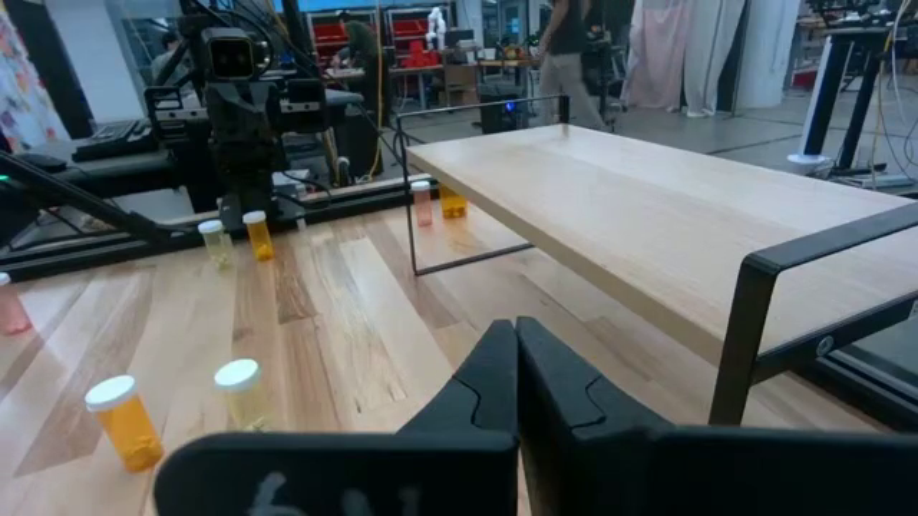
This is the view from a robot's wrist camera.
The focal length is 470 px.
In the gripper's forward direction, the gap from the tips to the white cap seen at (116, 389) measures 14.8 cm.
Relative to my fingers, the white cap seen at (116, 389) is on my left.
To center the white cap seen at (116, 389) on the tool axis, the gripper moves 23.2 cm left and 12.4 cm down.
